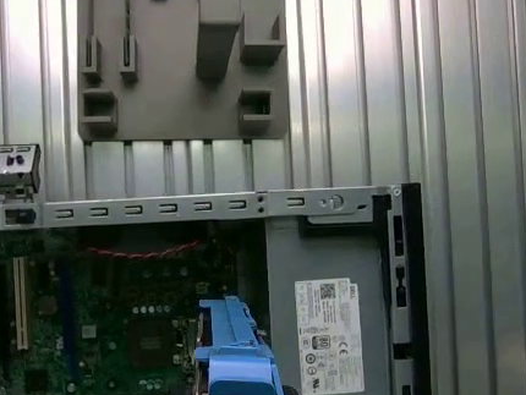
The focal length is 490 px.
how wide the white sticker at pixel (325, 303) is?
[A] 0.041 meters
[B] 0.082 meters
[A]

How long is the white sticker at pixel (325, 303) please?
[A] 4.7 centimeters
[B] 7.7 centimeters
[B]

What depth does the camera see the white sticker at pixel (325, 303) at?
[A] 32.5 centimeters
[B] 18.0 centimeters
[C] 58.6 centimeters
[A]

